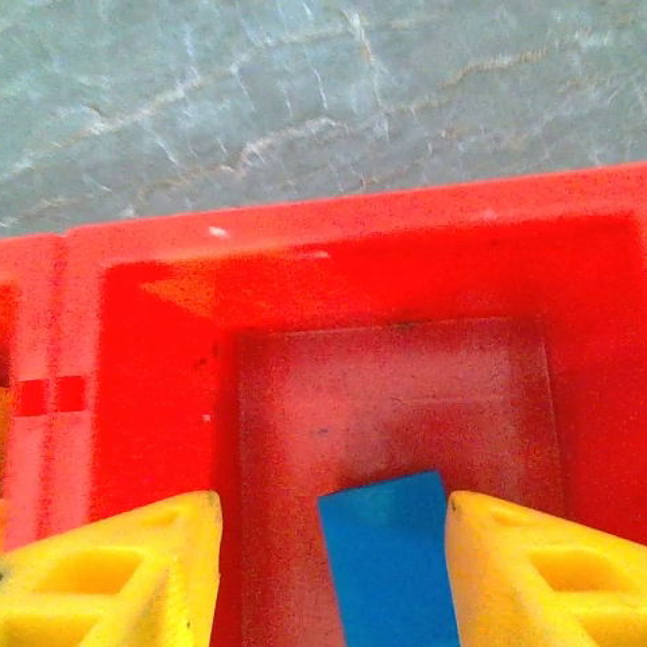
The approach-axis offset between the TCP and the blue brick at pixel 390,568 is 18 mm.
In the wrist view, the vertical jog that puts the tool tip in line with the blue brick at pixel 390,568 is 35 mm down.
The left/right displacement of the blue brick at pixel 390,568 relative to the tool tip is 13 mm right.
